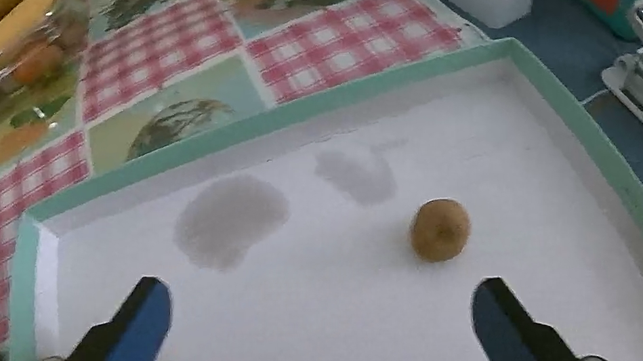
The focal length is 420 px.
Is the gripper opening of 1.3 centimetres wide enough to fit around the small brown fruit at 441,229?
No.
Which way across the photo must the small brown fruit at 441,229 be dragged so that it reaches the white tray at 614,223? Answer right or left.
right
